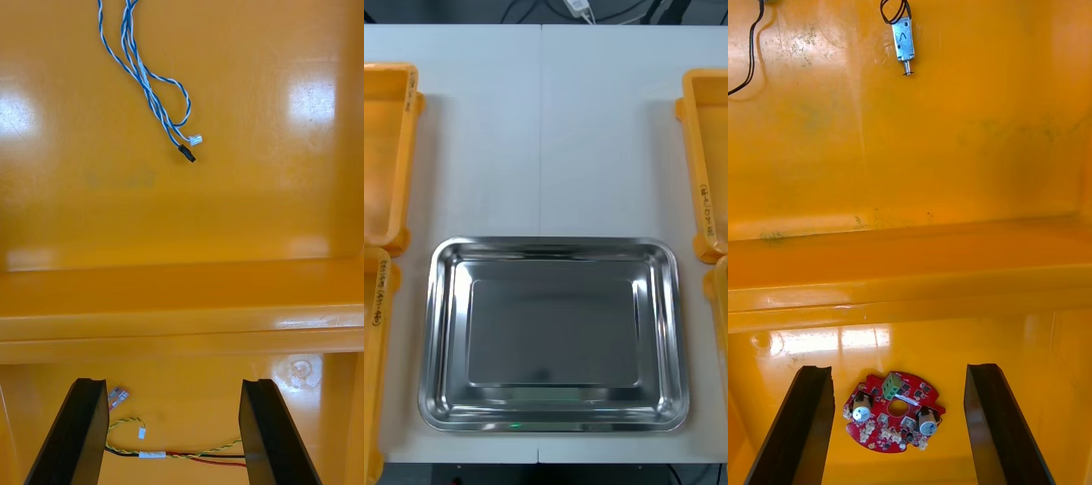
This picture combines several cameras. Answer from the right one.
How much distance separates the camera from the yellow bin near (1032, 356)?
26.5 cm
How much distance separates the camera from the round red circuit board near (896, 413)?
28.1 cm
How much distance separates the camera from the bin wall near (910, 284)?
16.4 cm
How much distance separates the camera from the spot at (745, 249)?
21.2 cm
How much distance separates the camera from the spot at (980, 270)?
16.2 cm
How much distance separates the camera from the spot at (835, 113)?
19.2 cm
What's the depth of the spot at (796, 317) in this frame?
17.2 cm
